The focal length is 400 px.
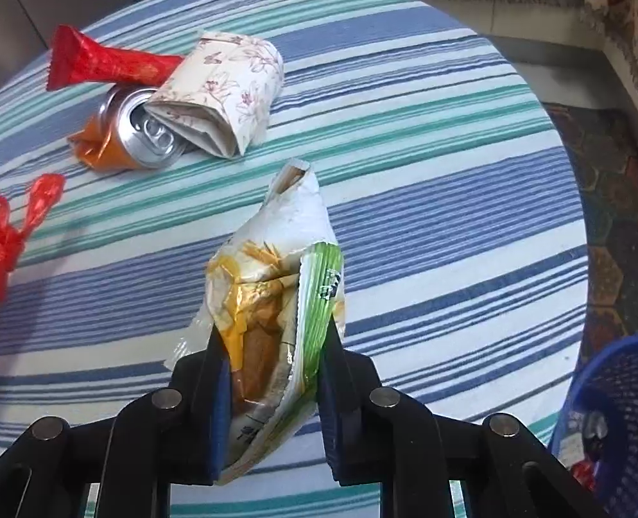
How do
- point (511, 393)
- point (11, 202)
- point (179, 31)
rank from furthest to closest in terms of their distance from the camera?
point (179, 31), point (11, 202), point (511, 393)

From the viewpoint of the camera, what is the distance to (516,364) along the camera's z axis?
6.16 inches

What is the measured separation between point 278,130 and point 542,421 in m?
0.223

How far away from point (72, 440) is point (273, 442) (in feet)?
0.181

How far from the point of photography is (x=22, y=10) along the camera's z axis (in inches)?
29.78

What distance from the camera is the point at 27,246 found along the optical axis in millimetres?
223

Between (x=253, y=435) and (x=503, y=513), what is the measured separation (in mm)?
68

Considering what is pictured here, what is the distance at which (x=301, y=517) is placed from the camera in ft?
0.445

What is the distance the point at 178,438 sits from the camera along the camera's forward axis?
0.231 feet

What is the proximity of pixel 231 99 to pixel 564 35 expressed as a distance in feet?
3.385

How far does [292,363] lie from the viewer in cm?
9.8

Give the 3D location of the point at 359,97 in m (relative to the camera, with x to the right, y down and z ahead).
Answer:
(0.030, -0.108, 0.251)

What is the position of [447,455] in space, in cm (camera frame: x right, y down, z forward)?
(2.7, 4.1, 7.1)

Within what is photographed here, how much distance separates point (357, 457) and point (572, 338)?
14.1cm

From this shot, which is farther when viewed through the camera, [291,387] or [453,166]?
[453,166]

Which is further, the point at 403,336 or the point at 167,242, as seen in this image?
the point at 167,242

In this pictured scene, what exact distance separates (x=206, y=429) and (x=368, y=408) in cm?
3.4

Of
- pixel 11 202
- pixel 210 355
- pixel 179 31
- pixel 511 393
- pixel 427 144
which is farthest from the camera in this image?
pixel 179 31

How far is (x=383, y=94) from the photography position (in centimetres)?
25.0

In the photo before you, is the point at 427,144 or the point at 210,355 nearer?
the point at 210,355

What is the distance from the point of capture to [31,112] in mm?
318

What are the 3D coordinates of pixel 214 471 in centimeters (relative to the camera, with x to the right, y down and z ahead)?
(-1.9, 4.3, 6.8)

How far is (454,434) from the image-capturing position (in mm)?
76
